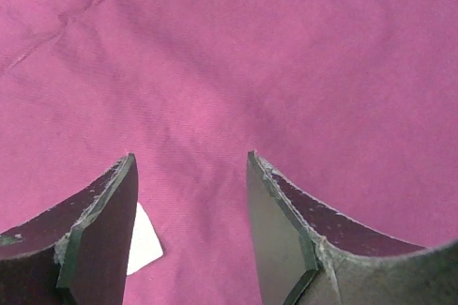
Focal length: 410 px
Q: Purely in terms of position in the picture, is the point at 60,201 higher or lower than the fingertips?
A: lower
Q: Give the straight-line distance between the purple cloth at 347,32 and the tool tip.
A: 20.8cm
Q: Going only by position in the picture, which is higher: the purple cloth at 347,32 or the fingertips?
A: the purple cloth at 347,32
